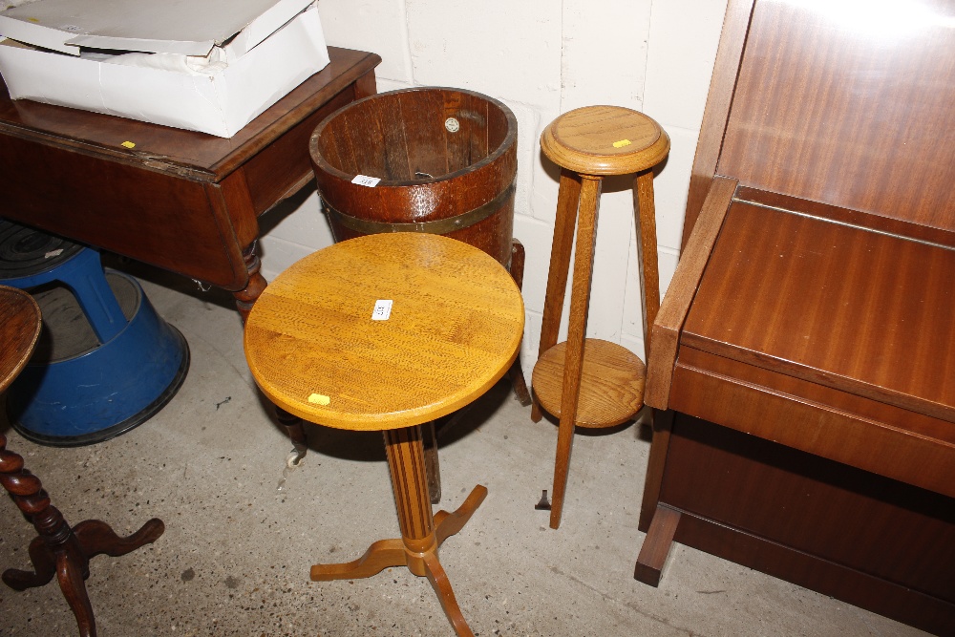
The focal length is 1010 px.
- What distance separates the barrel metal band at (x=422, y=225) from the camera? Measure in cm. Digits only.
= 182.1
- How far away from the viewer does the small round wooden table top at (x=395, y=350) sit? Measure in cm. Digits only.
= 159.3
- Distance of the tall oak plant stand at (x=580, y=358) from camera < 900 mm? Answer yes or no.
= no
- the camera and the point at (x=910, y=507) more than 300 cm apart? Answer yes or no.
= no
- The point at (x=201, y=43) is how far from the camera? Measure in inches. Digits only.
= 69.3
